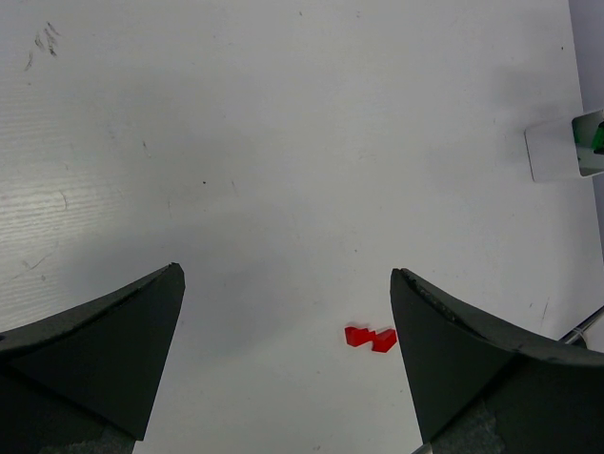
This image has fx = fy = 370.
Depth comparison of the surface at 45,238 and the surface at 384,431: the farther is the surface at 384,431.
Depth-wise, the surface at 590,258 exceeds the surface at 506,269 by 0.137m.
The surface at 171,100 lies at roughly 0.337m from the camera.
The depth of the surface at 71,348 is 0.079m.
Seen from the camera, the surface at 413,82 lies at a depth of 0.488m.
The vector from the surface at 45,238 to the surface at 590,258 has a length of 0.878m.
